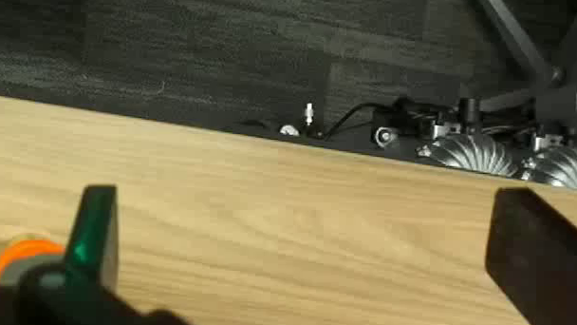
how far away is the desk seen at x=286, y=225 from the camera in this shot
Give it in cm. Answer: 51.8
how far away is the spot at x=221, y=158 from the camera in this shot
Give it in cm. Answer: 49.2
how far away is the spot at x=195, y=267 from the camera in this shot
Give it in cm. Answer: 49.4
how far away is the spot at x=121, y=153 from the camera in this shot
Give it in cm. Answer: 46.3
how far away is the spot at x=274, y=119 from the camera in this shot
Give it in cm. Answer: 164.5
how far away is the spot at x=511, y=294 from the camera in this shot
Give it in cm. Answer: 16.1
